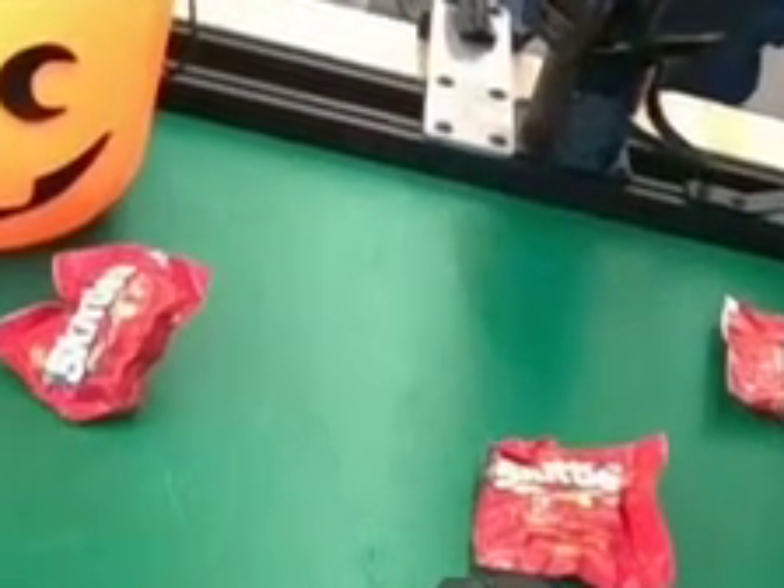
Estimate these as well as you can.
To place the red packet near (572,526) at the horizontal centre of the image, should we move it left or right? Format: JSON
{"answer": "left"}
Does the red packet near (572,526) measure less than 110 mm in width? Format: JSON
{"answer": true}
